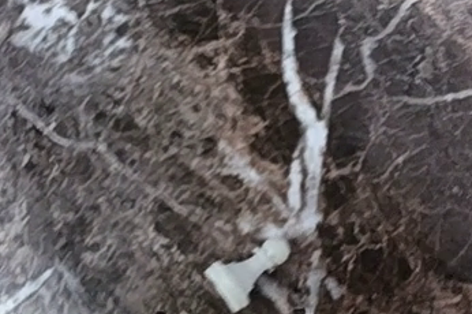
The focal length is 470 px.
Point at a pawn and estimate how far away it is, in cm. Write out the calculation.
Position in the image: (235, 277)
Edge pixels: (219, 292), (288, 243)
Apparent size = sqrt((288 - 219)**2 + (292 - 243)**2) = 85 px
Real size ~ 2.6 cm
Distance from the camera = focal length * real size / apparent size = 470 * 2.6 / 85 = 14.4 cm
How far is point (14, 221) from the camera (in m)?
0.150
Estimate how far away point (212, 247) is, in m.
0.139
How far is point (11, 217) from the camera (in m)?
0.150
